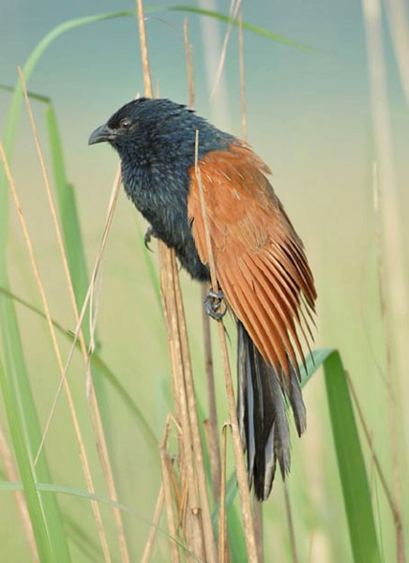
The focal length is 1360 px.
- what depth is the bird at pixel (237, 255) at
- 103.9 centimeters
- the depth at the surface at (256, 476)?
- 98.6 centimeters
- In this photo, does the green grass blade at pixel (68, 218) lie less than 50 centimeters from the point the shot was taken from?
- No
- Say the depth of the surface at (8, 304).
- 93.6 centimeters
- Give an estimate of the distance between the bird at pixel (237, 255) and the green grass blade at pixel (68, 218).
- 13.3 centimeters
